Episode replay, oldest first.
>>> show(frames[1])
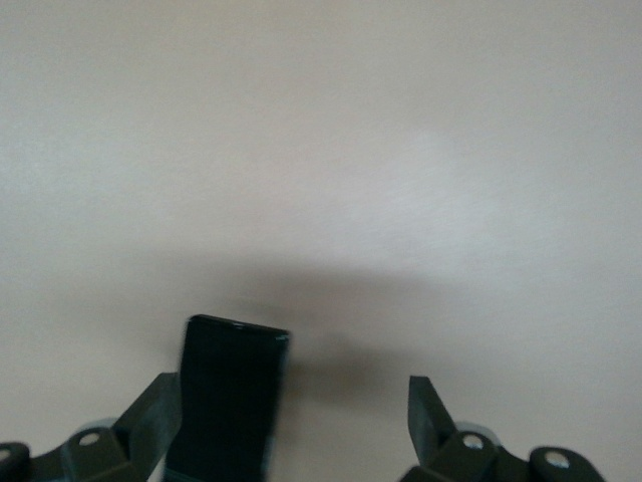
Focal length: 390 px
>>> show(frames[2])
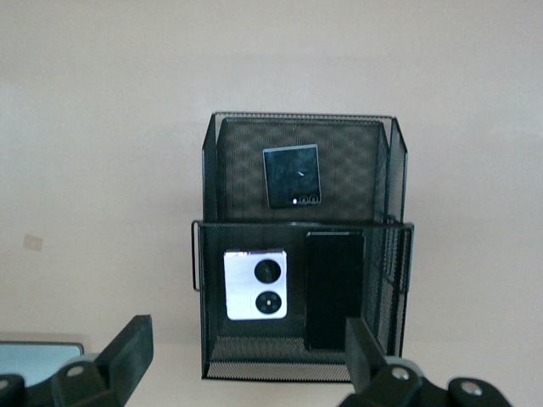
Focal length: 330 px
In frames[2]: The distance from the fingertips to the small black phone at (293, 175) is 11 inches.
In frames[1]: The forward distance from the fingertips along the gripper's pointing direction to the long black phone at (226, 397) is 3 inches.
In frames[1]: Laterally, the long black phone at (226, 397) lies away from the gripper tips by 2 inches to the left.
